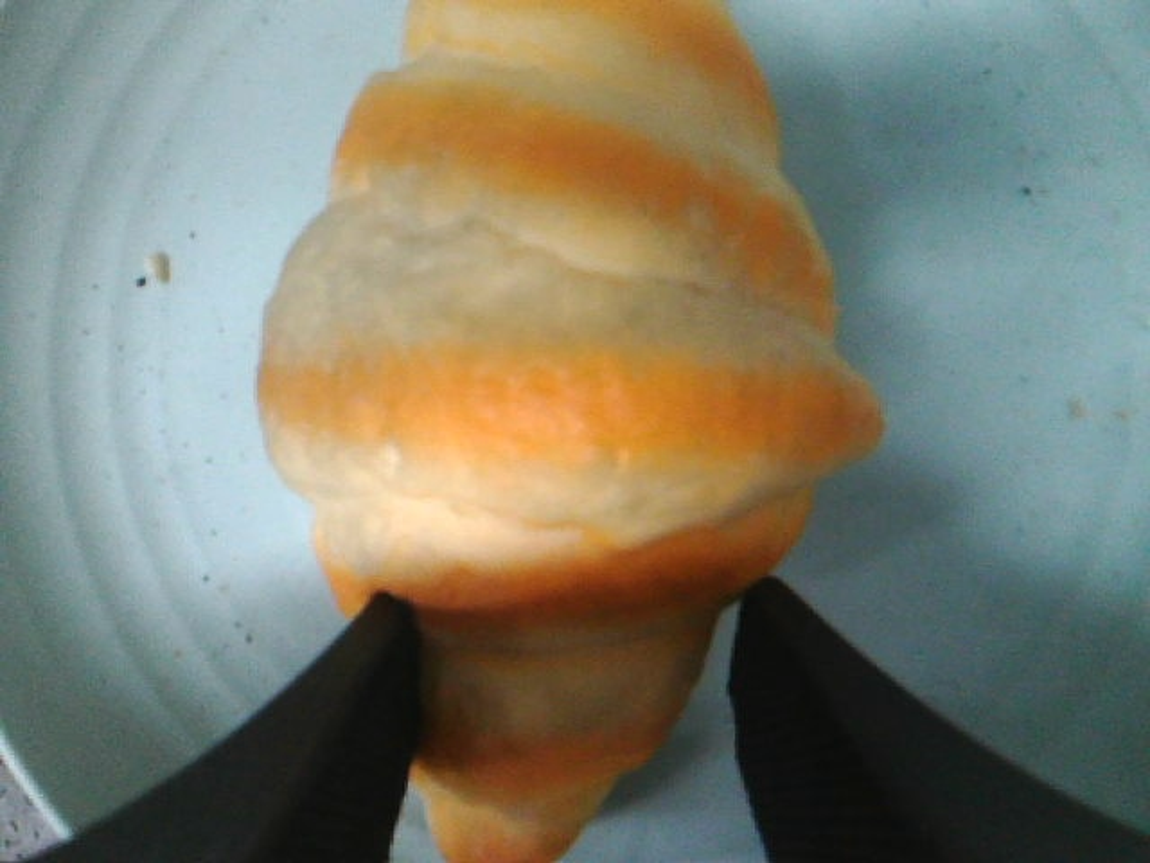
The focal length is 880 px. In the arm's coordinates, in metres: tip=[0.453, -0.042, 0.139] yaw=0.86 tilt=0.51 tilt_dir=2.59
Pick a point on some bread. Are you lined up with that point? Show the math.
Bread: at (561, 400)
Where the gripper would land: (587, 651)
Offset right in the image ≈ 0.001 m
Offset up in the image ≈ 0.029 m
Image right, in the arm's axes = (cos(yaw), sin(yaw)) = (cos(0.86), sin(0.86)) = (0.652, 0.758)
Image up, in the arm's axes = (-sin(yaw), cos(yaw)) = (-0.758, 0.652)
Move = offset right · image right + offset up · image up = 0.001 · (0.652, 0.758) + 0.029 · (-0.758, 0.652) = (-0.021, 0.020) m
New position = tip + move = (0.453, -0.042) + (-0.021, 0.020) = (0.432, -0.022) m
Length of the move = √((-0.021)² + 0.020²) = 0.029 m
Lined up (within 0.02 m)? 0.029 ≥ 0.02, so no
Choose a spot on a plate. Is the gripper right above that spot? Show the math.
Plate: at (967, 139)
Where the gripper would land: (587, 651)
Offset right in the image ≈ 0.063 m
Offset up in the image ≈ 0.078 m
Image right, in the arm's axes = (cos(yaw), sin(yaw)) = (cos(0.86), sin(0.86)) = (0.652, 0.758)
Image up, in the arm's axes = (-sin(yaw), cos(yaw)) = (-0.758, 0.652)
Move = offset right · image right + offset up · image up = 0.063 · (0.652, 0.758) + 0.078 · (-0.758, 0.652) = (-0.018, 0.099) m
New position = tip + move = (0.453, -0.042) + (-0.018, 0.099) = (0.435, 0.057) m
Length of the move = √((-0.018)² + 0.099²) = 0.101 m
Lined up (within 0.02 m)? 0.101 ≥ 0.02, so no
